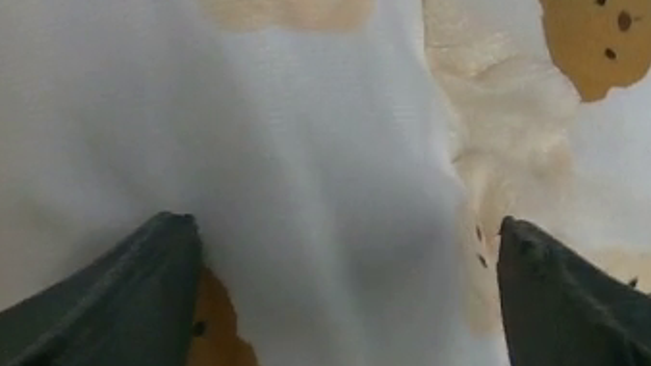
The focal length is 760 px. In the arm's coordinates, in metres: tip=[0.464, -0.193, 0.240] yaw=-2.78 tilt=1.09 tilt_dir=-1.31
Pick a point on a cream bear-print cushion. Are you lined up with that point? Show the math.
Cream bear-print cushion: pixel (166, 2)
Going straight down, the gripper lands at: (347, 233)
Gap right in the image ≈ -0.036 m
Gap up in the image ≈ 0.038 m
Image right, in the arm's axes = (cos(yaw), sin(yaw)) = (cos(-2.78), sin(-2.78)) = (-0.935, -0.354)
Image up, in the arm's axes = (-sin(yaw), cos(yaw)) = (0.354, -0.935)
Move = gap right × image right + gap up × image up = -0.036 × (-0.935, -0.354) + 0.038 × (0.354, -0.935) = (0.047, -0.023) m
Goal = tip + move = (0.464, -0.193) + (0.047, -0.023) = (0.511, -0.216) m
Distance to move = √(0.047² + (-0.023)²) = 0.052 m
Lined up (within 0.02 m)? 0.052 ≥ 0.02, so no
